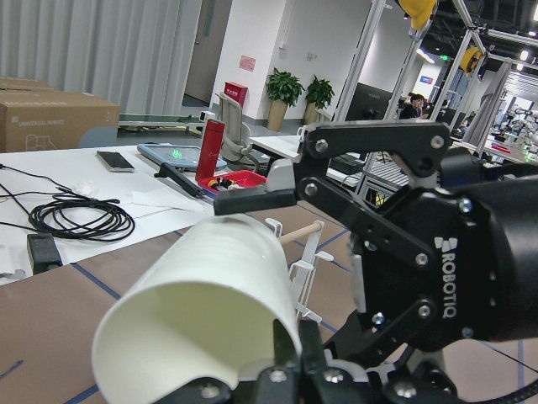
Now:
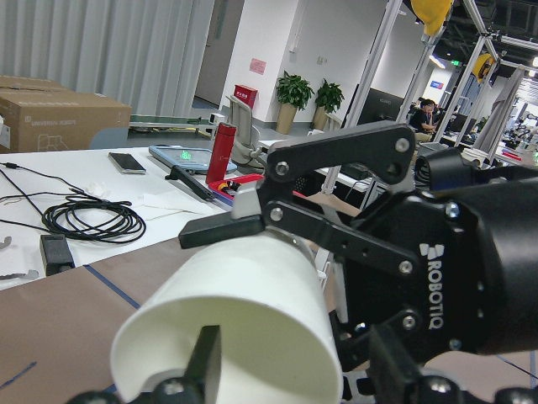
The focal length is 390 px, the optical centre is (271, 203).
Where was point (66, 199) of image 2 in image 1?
[53, 198]
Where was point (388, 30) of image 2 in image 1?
[375, 24]
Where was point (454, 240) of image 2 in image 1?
moved
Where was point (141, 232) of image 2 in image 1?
[130, 230]
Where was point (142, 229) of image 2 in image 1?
[131, 227]
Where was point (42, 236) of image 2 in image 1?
[29, 236]
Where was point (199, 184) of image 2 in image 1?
[189, 181]
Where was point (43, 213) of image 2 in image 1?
[30, 212]
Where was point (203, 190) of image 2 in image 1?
[192, 187]
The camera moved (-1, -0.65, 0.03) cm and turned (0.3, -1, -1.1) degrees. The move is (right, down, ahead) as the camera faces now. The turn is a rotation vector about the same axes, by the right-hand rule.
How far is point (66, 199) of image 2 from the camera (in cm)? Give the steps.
In image 1: (53, 198)
Lens distortion: small
Without the rotation = (53, 198) rotated by (-0.3, 1, 1.1) degrees = (62, 196)
Shift in x = 62 - 66 = -4 px, too small to triangulate
Depth by eye ≈ 100.2 cm
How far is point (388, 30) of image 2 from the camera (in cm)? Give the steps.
In image 1: (375, 24)
Lens distortion: small
Without the rotation = (375, 24) rotated by (-0.3, 1, 1.1) degrees = (385, 28)
Shift in x = 385 - 388 = -3 px, too small to triangulate
Depth by eye ≈ 122.6 cm
